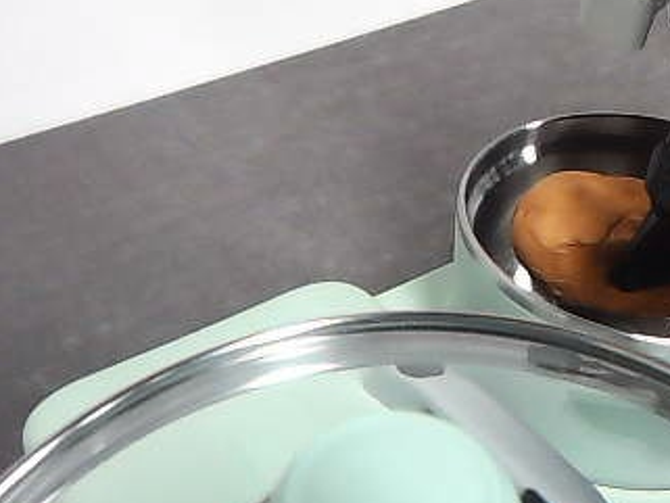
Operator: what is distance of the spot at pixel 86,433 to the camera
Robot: 17.4 cm.
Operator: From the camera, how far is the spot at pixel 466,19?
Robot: 82.2 cm.
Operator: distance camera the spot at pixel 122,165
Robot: 66.7 cm.
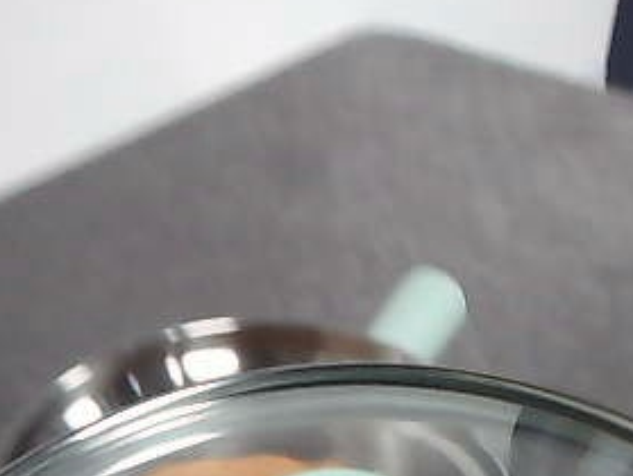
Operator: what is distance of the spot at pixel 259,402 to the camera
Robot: 18.7 cm.
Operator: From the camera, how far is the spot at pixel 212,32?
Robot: 84.4 cm.
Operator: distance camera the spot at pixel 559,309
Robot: 62.3 cm.
